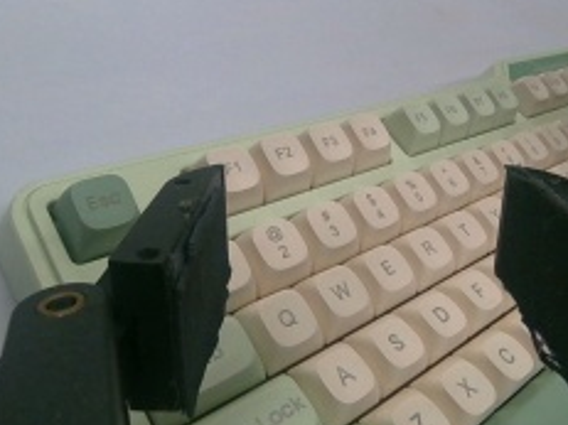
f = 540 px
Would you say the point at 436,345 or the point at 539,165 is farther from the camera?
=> the point at 539,165
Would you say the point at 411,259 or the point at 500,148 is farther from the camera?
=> the point at 500,148
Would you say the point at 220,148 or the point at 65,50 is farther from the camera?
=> the point at 65,50
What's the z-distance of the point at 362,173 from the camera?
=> 18.4 centimeters
